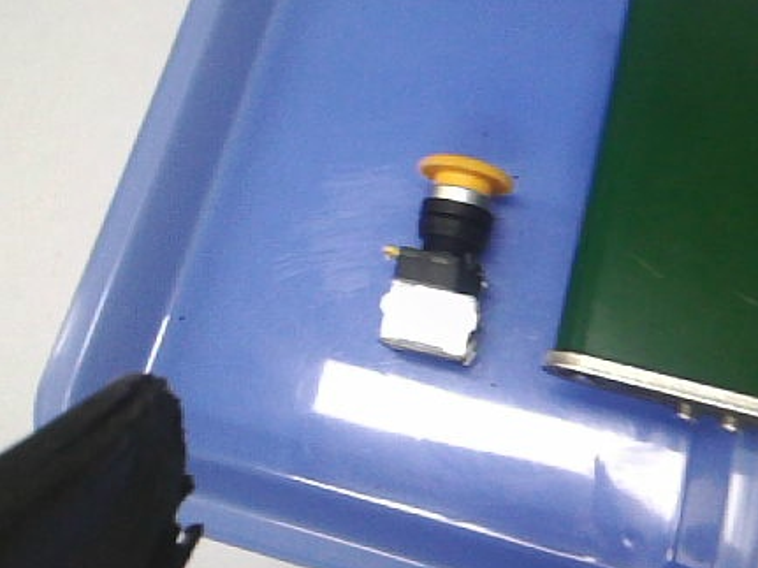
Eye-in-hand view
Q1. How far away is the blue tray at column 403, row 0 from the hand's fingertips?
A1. Approx. 12.3 in.

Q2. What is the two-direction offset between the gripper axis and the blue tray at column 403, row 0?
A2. 1.1 in to the left, 1.2 in up.

